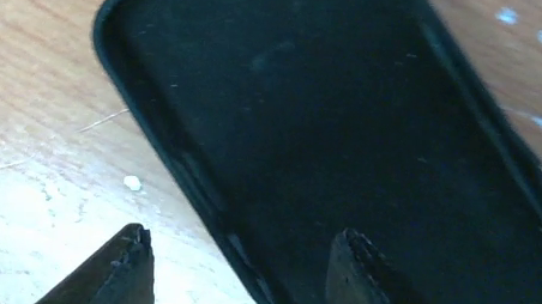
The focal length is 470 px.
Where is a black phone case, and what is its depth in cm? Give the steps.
Pixel: (302, 92)
Edges: (232, 266), (489, 94)
Size in the image = sqrt((489 - 232)**2 + (266 - 94)**2) = 309 px
Real size ~ 7.9 cm
Distance from the camera = focal length * real size / size in the image = 470 * 7.9 / 309 = 12.0 cm
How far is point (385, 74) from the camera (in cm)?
11.8
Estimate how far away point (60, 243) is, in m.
0.141
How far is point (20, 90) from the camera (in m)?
0.143
